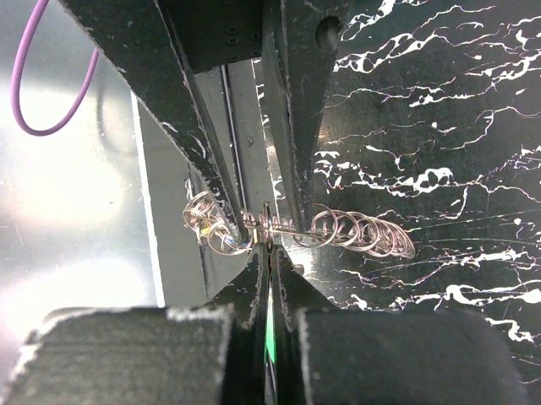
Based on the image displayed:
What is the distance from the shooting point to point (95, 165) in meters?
0.451

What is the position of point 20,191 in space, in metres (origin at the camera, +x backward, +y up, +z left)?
(-0.471, 0.020, 0.364)

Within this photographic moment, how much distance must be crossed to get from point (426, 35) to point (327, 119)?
0.489 ft

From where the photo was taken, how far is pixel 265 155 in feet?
1.348

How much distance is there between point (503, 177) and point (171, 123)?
0.383m

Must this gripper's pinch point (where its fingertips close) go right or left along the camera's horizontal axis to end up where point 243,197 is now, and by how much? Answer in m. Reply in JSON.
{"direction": "left", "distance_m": 0.037}

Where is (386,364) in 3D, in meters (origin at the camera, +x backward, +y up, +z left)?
(-0.031, -0.015, -0.011)

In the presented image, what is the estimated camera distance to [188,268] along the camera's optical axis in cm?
41.2

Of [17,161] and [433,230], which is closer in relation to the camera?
[433,230]

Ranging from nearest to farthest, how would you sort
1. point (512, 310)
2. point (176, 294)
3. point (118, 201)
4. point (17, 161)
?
point (512, 310)
point (176, 294)
point (118, 201)
point (17, 161)

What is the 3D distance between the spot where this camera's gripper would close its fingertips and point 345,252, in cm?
25.1

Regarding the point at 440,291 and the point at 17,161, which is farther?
the point at 17,161

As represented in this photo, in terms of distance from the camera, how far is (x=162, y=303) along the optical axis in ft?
1.371

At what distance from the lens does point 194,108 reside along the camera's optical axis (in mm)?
96

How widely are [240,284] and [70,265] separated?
17.57 inches

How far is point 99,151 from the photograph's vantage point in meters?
0.451

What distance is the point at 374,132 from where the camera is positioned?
0.386 meters

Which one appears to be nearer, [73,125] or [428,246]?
[428,246]

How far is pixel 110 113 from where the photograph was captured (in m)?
0.453

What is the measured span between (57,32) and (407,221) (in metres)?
0.551

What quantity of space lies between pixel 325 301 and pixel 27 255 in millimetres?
526

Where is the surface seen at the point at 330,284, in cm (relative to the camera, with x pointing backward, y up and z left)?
(-38.4, -9.1, -6.5)

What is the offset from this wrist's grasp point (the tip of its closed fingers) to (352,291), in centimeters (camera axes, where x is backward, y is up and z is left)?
(-22.9, -7.9, -9.1)

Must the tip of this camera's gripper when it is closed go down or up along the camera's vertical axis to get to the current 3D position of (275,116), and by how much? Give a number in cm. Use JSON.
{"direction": "up", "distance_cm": 5.4}

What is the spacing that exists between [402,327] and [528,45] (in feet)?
1.525

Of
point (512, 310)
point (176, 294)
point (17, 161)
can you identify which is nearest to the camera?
point (512, 310)

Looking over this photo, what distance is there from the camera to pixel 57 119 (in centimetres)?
46.8
